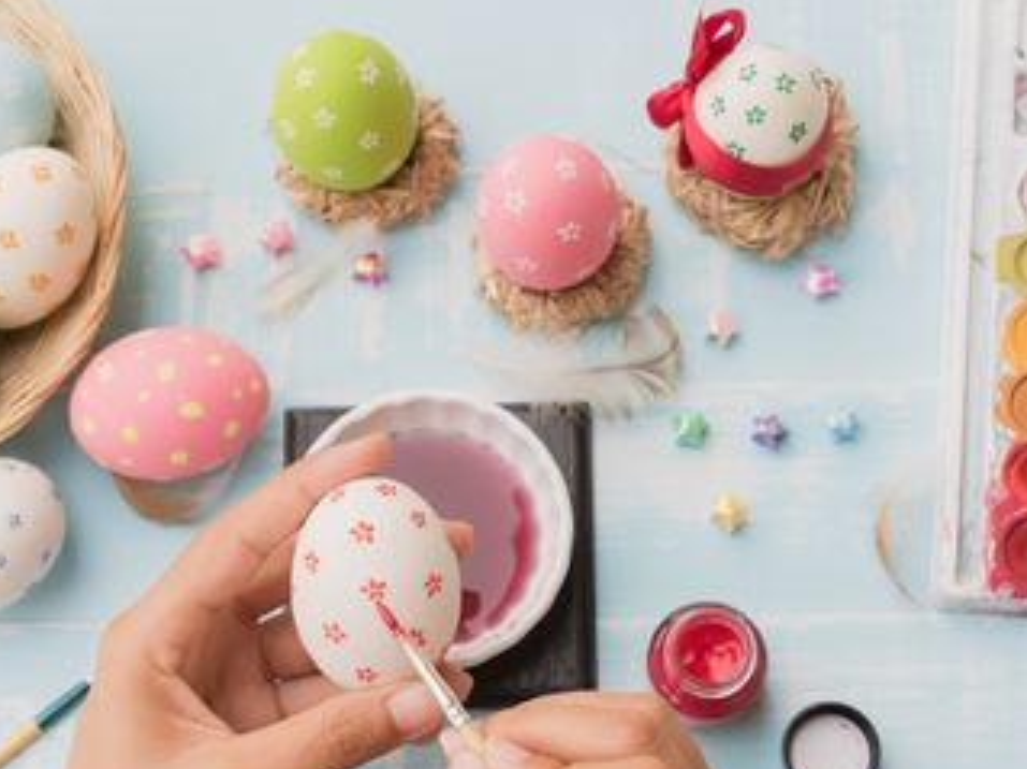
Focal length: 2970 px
Operator: Planning a pinch grasp: is the pink egg with white dots at (169, 403) narrower than the 6 cm finger gap? (yes/no)
Robot: yes
Operator: How wide does the hand have to open to take the white easter egg with dots at (368, 577)? Roughly is fine.
Robot: 4 cm
Operator: Estimate the physical length of the small bowl of pink water from the picture. Roughly is fine.
Robot: 7 cm
